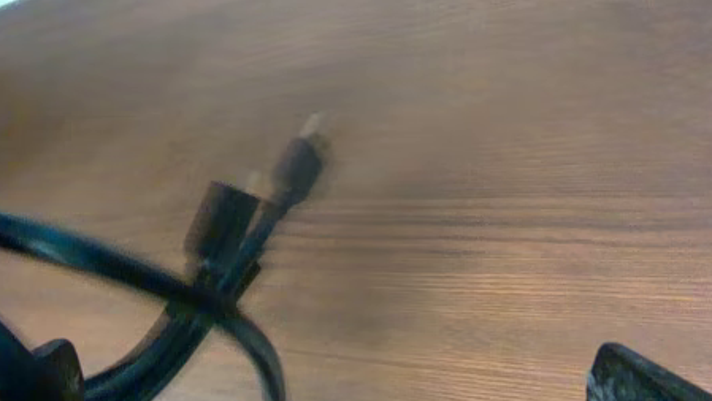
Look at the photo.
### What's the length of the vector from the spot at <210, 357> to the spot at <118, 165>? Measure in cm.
around 23.7 cm

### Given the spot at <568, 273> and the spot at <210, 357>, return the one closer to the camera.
the spot at <568, 273>

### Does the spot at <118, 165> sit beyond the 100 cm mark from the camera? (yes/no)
no

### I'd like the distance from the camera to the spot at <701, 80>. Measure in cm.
around 30.0 cm

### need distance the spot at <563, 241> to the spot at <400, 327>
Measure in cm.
around 10.7 cm

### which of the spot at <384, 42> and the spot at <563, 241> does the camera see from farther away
the spot at <384, 42>

